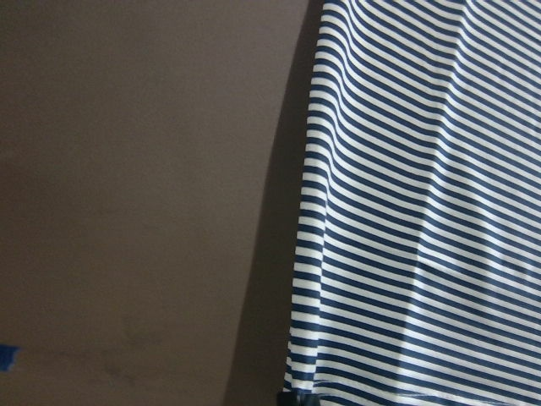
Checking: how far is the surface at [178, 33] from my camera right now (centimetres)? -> Estimated at 17.7 cm.
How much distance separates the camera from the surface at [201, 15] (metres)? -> Maybe 0.180 m.
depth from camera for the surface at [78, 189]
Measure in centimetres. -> 16.5 cm, roughly.
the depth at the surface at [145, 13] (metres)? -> Estimated at 0.174 m.
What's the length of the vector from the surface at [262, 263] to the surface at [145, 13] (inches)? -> Around 4.9 in, point to point.
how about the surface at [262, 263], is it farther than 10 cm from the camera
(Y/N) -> Y.
